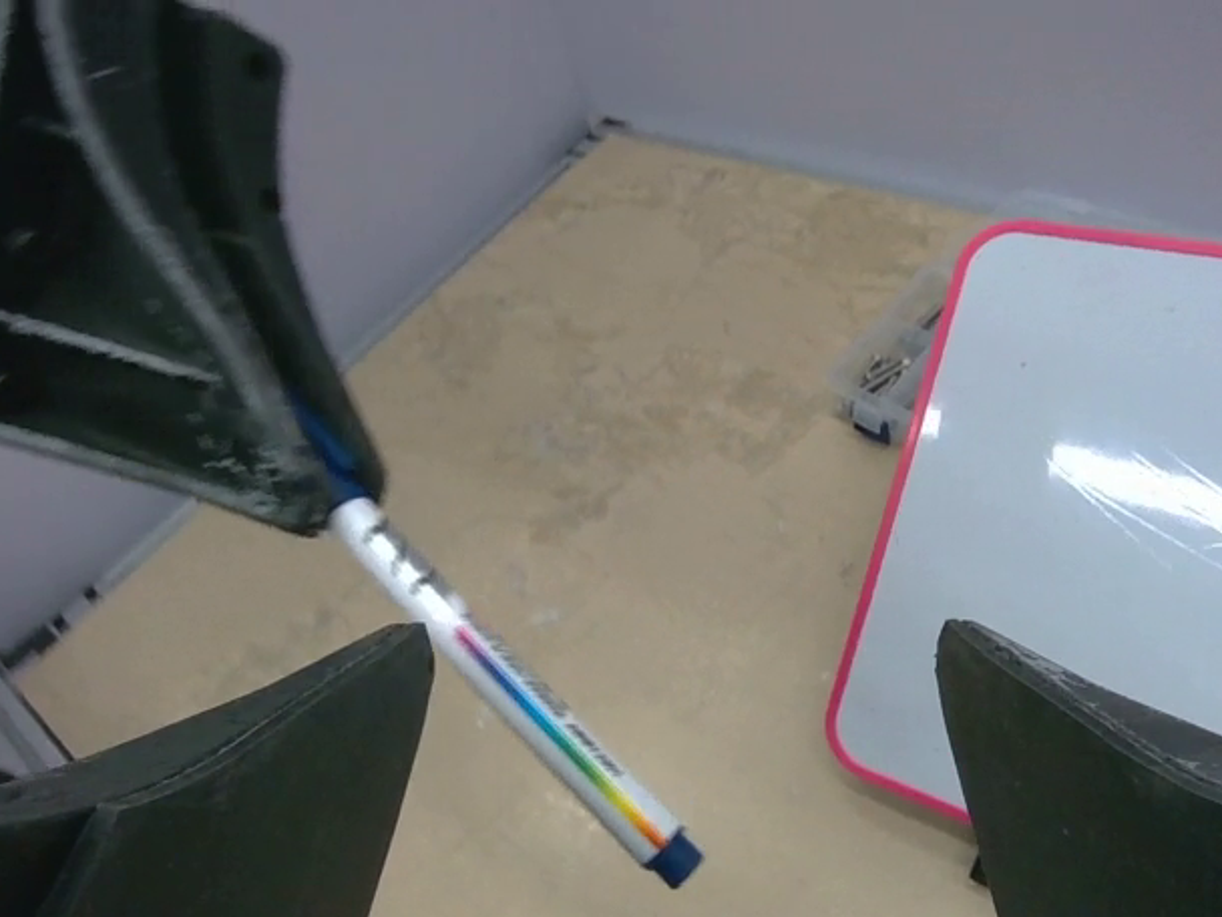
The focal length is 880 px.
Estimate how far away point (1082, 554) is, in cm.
38.9
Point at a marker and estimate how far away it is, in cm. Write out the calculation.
Location: (646, 829)
Opposite edges: (337, 506), (689, 874)
Span in pixels = sqrt((689 - 337)^2 + (874 - 506)^2) = 509 px
Physical span ≈ 9.9 cm
Distance = focal length * physical span / span in pixels = 880 * 9.9 / 509 = 17.1 cm
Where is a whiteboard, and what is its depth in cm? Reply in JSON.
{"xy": [1208, 491], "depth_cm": 36.8}
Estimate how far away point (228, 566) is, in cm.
64.9
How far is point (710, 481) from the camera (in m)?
0.592
